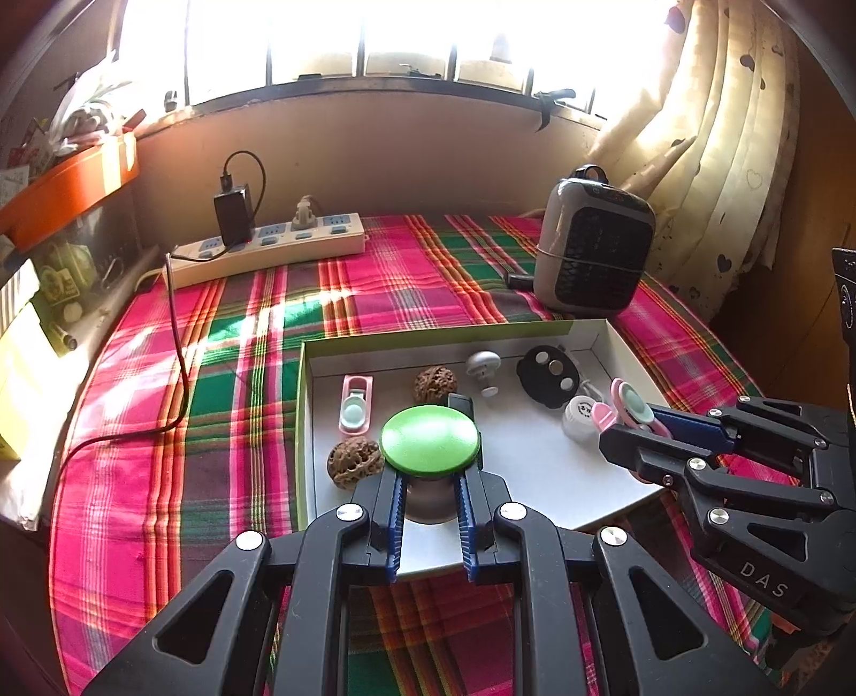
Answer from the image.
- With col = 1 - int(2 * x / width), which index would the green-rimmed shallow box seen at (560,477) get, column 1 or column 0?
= column 0
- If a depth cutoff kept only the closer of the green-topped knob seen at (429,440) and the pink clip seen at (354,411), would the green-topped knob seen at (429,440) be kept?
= yes
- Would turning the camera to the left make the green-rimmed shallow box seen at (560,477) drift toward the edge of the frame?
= yes
